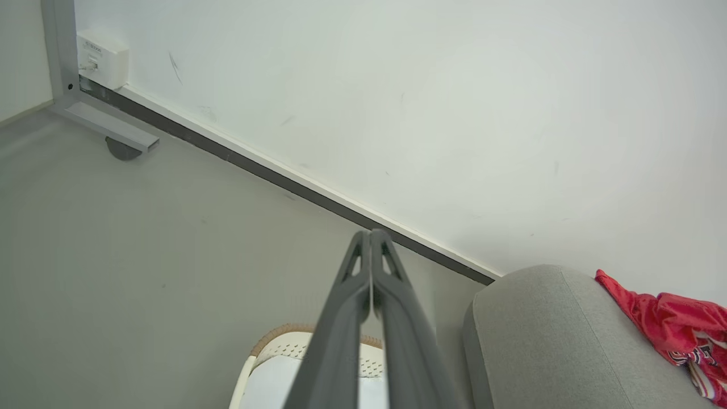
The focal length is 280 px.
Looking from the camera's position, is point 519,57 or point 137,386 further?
point 519,57

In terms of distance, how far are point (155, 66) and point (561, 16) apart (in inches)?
33.31

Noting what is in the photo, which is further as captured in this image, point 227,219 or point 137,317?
point 227,219

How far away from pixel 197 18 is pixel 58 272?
525 mm

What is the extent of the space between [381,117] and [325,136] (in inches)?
5.70

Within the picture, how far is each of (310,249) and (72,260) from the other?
43.5 cm

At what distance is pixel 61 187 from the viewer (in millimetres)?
483

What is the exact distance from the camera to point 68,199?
1.562ft

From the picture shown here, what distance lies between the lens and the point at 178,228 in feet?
1.817

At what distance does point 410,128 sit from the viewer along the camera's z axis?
656 mm

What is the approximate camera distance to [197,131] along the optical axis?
26.96 inches

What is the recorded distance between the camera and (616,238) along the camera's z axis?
31.99 inches

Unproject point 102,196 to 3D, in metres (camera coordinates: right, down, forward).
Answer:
(-0.501, -0.038, 0.512)

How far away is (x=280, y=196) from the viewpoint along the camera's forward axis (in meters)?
0.763

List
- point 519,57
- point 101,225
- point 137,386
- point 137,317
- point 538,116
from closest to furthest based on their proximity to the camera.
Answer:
1. point 137,386
2. point 137,317
3. point 101,225
4. point 519,57
5. point 538,116

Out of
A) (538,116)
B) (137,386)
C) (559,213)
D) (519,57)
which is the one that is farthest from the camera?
(559,213)

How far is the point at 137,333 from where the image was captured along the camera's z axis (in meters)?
0.410

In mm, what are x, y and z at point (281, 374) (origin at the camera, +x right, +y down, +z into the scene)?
(-127, 244, 424)

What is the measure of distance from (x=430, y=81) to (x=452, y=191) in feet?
0.971

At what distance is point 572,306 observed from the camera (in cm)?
51.3

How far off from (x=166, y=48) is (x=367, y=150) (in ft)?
1.621

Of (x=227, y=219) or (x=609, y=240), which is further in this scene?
(x=609, y=240)

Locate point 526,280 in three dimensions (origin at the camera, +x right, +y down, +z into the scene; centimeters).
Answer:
(36.0, 14.2, 60.7)
